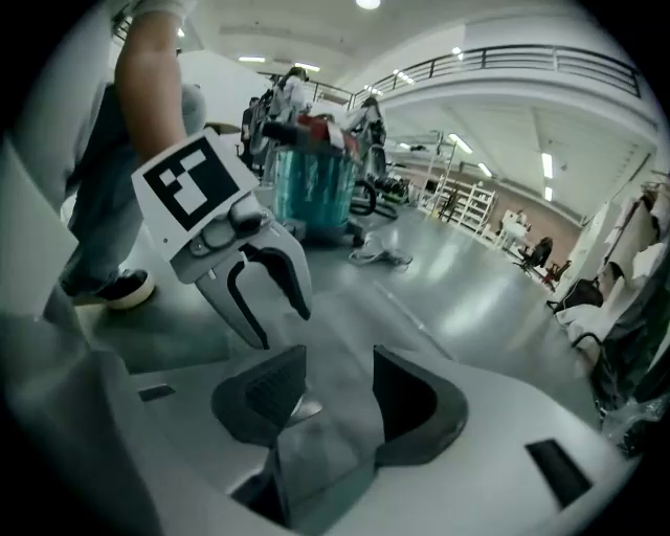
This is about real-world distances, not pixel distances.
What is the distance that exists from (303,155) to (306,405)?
572 mm

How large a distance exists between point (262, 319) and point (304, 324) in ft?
0.273

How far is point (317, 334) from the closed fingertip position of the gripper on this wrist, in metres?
0.191

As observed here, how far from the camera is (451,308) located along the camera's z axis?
421 millimetres

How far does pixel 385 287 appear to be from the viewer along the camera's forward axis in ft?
1.471

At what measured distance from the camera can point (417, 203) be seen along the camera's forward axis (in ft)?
9.224

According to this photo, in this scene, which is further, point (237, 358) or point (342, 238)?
point (342, 238)

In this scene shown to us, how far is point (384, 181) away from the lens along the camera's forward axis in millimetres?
2929

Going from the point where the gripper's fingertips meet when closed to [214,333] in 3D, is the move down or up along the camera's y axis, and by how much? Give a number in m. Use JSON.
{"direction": "down", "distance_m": 0.066}

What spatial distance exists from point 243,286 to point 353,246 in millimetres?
434

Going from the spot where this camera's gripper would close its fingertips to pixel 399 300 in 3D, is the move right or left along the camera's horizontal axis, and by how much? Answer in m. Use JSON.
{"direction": "right", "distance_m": 0.180}

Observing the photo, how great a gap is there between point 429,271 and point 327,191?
50.3cm

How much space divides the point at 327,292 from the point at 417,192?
3.186 m

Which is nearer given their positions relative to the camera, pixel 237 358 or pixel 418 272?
pixel 237 358

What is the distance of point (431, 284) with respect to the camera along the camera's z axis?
51.8cm

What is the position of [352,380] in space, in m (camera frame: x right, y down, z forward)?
(0.026, 0.177, 0.219)

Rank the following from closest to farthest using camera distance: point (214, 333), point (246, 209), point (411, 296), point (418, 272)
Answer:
point (246, 209)
point (214, 333)
point (411, 296)
point (418, 272)

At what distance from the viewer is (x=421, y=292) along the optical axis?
18.13 inches

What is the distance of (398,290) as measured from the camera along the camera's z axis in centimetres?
44.5

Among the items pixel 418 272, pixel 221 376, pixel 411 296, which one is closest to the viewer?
pixel 221 376

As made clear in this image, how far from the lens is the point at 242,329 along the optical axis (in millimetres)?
147

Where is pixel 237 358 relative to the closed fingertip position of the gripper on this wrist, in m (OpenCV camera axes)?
(-0.152, 0.093, 0.105)

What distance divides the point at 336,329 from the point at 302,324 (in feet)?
0.225

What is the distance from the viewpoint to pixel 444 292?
0.488 metres

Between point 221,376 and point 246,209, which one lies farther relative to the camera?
point 221,376

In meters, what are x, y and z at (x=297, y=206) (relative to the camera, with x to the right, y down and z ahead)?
(-0.123, -0.202, 0.491)

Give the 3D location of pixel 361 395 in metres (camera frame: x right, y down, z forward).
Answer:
(0.039, 0.191, 0.200)
